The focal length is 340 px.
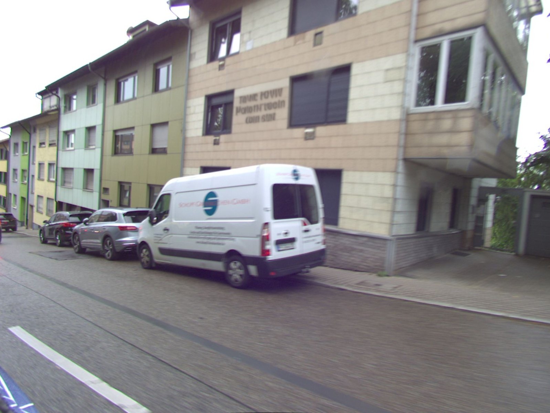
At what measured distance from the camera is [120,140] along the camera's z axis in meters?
19.9

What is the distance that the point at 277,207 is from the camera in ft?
20.9

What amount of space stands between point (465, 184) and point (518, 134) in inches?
86.0

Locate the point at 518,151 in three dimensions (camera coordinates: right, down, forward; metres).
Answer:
(7.90, -1.73, 11.21)

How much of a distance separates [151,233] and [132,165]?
9.66m

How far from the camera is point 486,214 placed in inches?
511

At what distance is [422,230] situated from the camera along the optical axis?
9.83 metres

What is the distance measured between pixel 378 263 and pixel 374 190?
1733 mm

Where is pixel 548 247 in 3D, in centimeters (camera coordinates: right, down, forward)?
(933, 137, 1182)

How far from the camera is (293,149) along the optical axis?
1017 centimetres

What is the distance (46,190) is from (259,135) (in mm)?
24767

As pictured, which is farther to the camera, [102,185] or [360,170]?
[102,185]

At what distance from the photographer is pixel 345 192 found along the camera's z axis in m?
8.93

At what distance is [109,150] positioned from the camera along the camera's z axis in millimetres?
19424

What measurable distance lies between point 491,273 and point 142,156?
1484 centimetres

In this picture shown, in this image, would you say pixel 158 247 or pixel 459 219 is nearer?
pixel 158 247

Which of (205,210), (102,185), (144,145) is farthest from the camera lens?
(102,185)

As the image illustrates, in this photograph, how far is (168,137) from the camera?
14973mm

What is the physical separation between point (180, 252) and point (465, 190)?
33.1 ft

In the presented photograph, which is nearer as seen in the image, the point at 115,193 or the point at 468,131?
the point at 468,131

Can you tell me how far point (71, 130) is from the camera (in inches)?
935

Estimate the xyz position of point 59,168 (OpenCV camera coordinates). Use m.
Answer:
(-16.14, -2.75, 25.47)

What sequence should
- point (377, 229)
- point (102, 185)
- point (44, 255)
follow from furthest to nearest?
point (102, 185) > point (44, 255) > point (377, 229)
